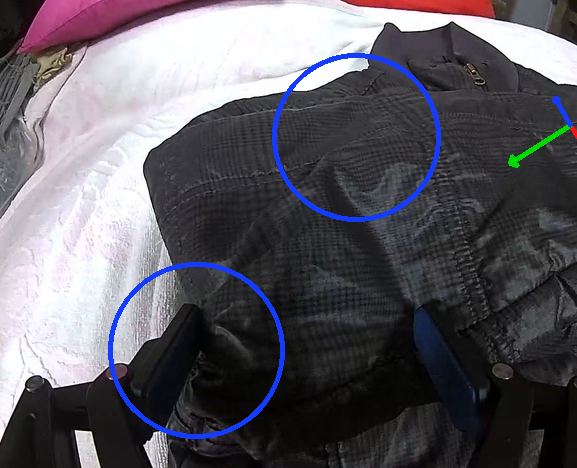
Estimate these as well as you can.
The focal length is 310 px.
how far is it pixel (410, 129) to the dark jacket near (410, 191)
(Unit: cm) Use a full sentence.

The real-world distance between pixel (410, 129) and the dark jacket near (410, 191) is approximately 4.2 cm.

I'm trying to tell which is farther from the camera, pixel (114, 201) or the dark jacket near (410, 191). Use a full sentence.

Out of pixel (114, 201) and the dark jacket near (410, 191), the one further from the camera is pixel (114, 201).

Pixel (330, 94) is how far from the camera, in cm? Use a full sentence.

Pixel (330, 94) lies at roughly 23.2 cm from the camera.

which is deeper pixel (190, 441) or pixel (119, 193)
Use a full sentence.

In terms of distance to the camera, between pixel (190, 441) and pixel (119, 193) the larger belongs to pixel (119, 193).

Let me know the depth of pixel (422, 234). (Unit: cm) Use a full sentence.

In this image, the depth of pixel (422, 234) is roughly 11.2 cm.

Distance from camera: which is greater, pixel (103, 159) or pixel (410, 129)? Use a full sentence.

Of pixel (103, 159) and pixel (410, 129), the more remote from the camera is pixel (103, 159).

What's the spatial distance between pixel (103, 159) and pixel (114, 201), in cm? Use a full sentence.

The real-world distance between pixel (103, 159) and pixel (114, 201) is approximately 8.3 cm.

